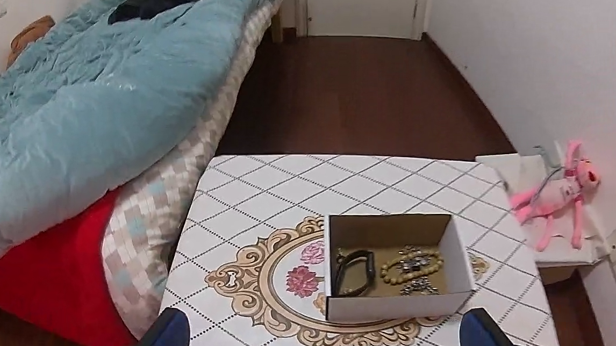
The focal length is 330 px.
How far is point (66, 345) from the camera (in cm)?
75.6
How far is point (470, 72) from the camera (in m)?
1.55
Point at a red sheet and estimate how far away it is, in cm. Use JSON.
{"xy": [49, 281], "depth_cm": 42.9}
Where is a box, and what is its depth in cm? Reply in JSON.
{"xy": [384, 235], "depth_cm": 45.6}
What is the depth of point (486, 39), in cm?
130.5
